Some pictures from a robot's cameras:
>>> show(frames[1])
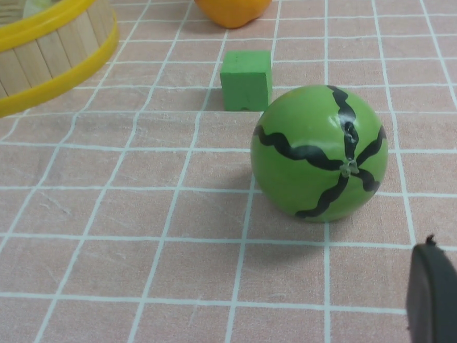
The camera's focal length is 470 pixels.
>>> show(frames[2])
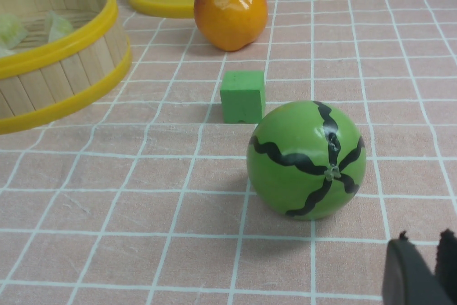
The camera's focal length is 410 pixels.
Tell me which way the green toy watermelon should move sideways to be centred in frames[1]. Left.
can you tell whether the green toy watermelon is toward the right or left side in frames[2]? Right.
